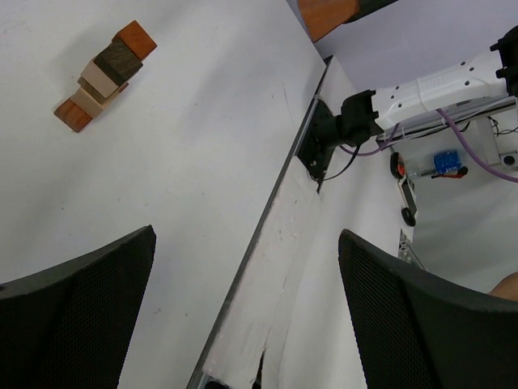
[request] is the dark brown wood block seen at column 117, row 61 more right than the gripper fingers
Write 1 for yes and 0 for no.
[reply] 0
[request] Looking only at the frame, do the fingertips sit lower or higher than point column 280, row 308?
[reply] higher
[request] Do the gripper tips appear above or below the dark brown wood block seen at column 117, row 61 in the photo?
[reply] below
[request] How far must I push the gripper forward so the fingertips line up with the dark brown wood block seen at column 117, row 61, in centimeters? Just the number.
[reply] 19.1
